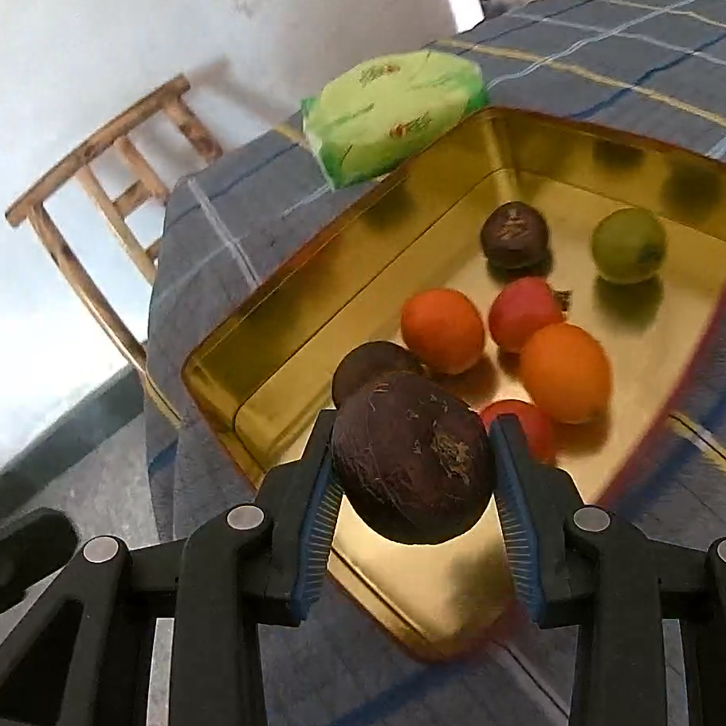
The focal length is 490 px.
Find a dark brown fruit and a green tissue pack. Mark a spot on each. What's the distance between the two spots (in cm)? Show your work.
Dark brown fruit: at (411, 449), depth ≈ 9.8 cm
Green tissue pack: at (380, 111), depth ≈ 32.5 cm
Gap across the image ≈ 16.2 cm
Depth gap = 32.5 − 9.8 = 22.7 cm
Total distance = √(gap across the image² + depth gap²) = √(16.2² + 22.7²) = 27.9 cm
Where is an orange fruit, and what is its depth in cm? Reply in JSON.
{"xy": [566, 374], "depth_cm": 17.1}
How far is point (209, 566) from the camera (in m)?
0.064
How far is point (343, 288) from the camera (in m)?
0.264
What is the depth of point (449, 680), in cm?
13.4
